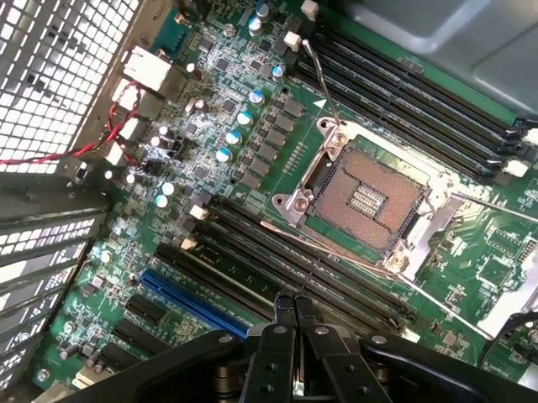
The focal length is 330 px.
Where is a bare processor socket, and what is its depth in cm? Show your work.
Location: (370, 197)
Edges: (327, 177), (408, 223)
Apparent size = sqrt((408 - 327)**2 + (223 - 177)**2) = 93 px
Real size ~ 5.7 cm
Distance from the camera = focal length * real size / apparent size = 330 * 5.7 / 93 = 20.2 cm
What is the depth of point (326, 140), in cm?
20.2
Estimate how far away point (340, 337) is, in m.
0.105
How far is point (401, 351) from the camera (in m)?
0.095
